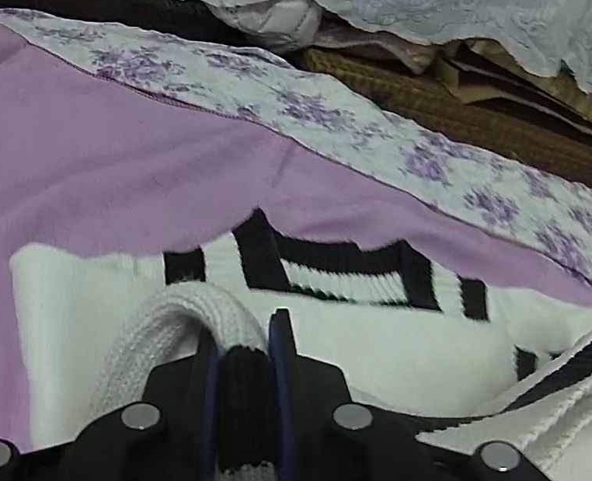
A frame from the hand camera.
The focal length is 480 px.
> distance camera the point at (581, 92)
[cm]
58.3 centimeters
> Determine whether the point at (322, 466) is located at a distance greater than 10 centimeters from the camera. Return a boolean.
false
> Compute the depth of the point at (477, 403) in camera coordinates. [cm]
26.7 centimeters
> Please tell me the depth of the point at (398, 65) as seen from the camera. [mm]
542 millimeters
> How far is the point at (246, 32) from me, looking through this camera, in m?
0.483 meters
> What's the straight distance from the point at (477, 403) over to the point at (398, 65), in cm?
41.4 centimeters
